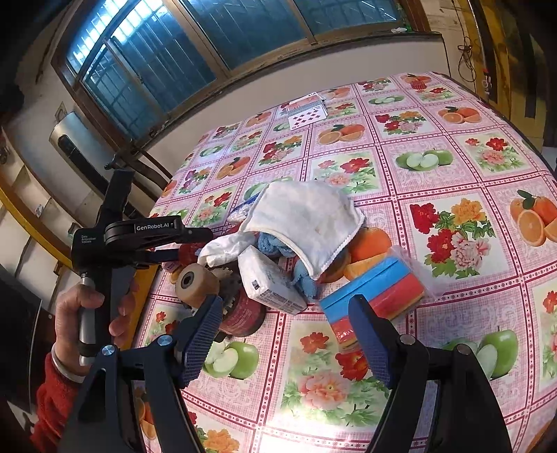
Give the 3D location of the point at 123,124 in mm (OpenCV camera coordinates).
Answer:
(-1643, -1172, 1482)

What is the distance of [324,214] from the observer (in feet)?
0.65

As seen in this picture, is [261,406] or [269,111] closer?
[261,406]

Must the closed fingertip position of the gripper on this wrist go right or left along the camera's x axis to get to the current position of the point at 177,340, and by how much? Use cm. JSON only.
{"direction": "left", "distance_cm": 4.6}

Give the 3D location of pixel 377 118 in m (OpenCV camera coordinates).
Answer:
(0.179, -0.232, 0.334)

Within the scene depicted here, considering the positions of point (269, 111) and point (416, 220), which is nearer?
point (416, 220)

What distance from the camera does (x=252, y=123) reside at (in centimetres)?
58.4

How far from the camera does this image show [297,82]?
1016mm

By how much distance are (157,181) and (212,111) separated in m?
0.62

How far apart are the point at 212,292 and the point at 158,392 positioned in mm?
110

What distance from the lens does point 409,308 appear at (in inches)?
5.58

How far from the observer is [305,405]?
141mm

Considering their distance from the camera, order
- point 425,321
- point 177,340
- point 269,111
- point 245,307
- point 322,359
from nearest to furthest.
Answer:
point 177,340 < point 425,321 < point 322,359 < point 245,307 < point 269,111

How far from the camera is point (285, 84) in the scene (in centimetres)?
103.4

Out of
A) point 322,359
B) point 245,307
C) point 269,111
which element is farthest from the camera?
point 269,111

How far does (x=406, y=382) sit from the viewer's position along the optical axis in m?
0.05

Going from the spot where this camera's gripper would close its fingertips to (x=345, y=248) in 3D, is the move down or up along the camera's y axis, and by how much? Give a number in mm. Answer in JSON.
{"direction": "up", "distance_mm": 27}

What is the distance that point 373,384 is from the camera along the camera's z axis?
0.429 ft

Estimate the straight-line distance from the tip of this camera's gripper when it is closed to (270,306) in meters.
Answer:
0.05

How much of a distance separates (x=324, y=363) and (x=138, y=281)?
1.057 feet

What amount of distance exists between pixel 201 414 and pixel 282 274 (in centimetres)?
18.2

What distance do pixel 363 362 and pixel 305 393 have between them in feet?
0.18

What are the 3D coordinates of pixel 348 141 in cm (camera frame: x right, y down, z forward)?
(10.9, -16.6, 32.3)

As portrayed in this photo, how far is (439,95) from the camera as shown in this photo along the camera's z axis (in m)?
0.29

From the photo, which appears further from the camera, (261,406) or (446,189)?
(446,189)

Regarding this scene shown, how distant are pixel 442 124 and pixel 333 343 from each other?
1.216ft

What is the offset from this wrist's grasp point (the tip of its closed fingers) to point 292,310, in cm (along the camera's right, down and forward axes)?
(0.6, 2.7, 5.6)
